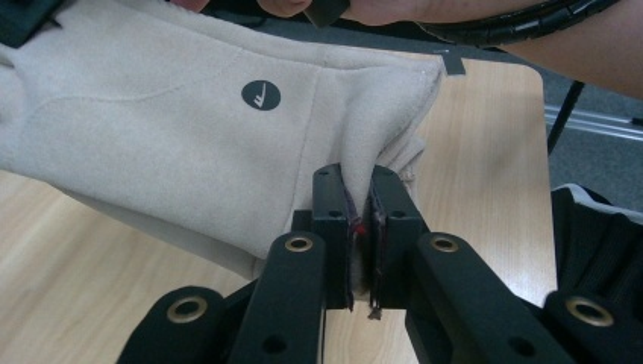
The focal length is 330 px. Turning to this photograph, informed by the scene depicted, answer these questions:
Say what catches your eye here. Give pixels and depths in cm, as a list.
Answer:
- glove (167, 114): 12.7 cm

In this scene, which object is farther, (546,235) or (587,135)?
(587,135)

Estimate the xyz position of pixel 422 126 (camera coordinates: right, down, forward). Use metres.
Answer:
(0.107, -0.057, 0.342)

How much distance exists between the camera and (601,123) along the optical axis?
3.485 ft

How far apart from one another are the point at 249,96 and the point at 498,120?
0.294 meters

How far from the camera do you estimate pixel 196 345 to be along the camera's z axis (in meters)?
0.050

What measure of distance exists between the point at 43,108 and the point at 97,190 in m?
0.035

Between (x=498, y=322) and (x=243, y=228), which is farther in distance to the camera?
(x=243, y=228)

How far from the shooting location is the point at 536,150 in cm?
31.2

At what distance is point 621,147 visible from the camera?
3.318 feet

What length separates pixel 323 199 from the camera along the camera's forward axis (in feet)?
0.287

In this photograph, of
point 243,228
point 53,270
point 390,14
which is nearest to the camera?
point 243,228

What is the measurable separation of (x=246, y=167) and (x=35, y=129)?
8.5 cm

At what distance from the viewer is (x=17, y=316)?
0.266m

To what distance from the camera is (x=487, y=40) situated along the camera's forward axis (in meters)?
0.188

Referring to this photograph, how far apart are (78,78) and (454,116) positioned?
1.061 feet

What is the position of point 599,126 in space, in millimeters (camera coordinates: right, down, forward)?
(906, -177, 1054)

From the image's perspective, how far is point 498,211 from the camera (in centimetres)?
27.9
